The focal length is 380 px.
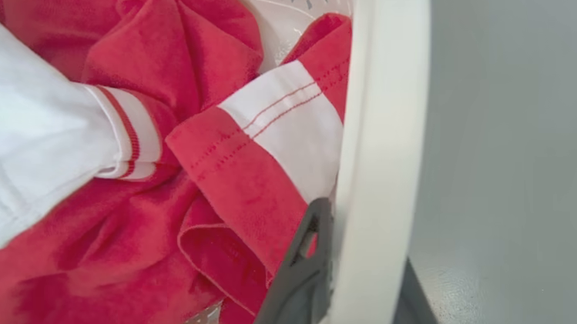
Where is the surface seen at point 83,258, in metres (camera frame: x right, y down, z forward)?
(-0.078, 0.037, 0.160)

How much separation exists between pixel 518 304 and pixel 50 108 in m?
0.24

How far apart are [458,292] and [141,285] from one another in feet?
0.55

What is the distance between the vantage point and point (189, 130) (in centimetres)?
13.7

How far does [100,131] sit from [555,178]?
0.22 m

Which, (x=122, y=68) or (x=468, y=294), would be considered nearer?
(x=122, y=68)

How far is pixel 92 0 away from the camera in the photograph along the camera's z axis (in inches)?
7.13

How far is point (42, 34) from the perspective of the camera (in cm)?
18.4

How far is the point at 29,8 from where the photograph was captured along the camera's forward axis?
18.4 centimetres

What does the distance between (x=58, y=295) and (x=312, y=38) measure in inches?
5.95

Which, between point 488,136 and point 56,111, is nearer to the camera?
point 56,111

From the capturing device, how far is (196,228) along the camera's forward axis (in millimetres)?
157

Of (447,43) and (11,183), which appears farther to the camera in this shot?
(447,43)

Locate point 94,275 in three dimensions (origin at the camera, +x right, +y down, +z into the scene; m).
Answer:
(-0.078, 0.046, 0.168)

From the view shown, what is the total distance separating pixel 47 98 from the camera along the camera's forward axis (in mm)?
140

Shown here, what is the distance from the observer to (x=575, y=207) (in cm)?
19.4

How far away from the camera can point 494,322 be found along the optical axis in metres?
0.21

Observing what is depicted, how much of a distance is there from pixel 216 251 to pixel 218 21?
0.345 ft

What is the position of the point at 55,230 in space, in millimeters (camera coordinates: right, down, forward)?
(-84, 25, 151)

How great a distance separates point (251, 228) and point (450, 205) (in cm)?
12.5

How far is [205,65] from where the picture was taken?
0.17 metres
